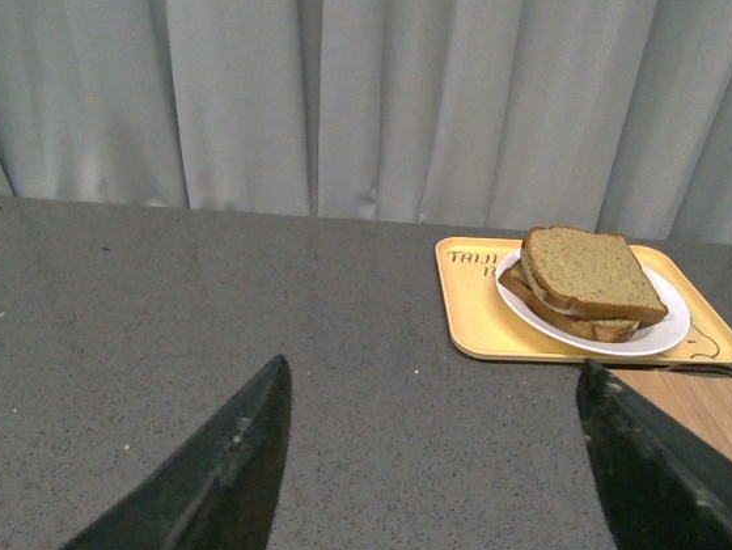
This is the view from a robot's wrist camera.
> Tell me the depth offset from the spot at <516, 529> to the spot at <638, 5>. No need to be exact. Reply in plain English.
From the viewpoint, the spot at <638, 5> is farther than the spot at <516, 529> by approximately 220 mm.
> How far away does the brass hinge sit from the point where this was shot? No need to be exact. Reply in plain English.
I can't find the brass hinge in this picture.
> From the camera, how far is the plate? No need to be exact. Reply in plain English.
The plate appears at a camera distance of 514 mm.
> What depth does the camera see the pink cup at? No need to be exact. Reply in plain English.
I can't find the pink cup in this picture.
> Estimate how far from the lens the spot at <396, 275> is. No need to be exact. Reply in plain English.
The range from the camera to the spot at <396, 275> is 636 mm.
